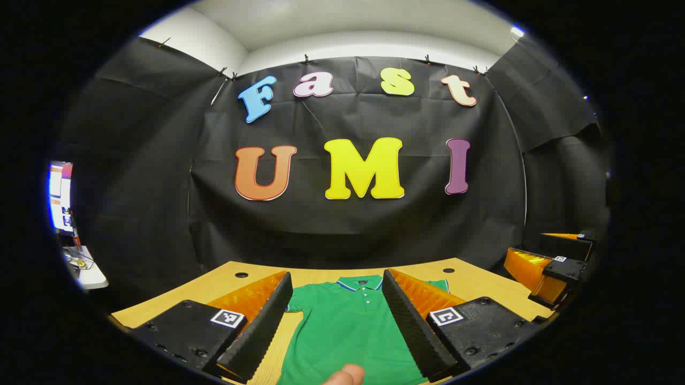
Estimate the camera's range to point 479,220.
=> Around 622 mm.
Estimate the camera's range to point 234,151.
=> Around 711 mm.
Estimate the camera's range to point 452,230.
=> Around 679 mm.
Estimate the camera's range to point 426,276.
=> Around 512 mm.
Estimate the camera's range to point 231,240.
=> Around 691 mm.
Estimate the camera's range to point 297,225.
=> Around 703 mm.
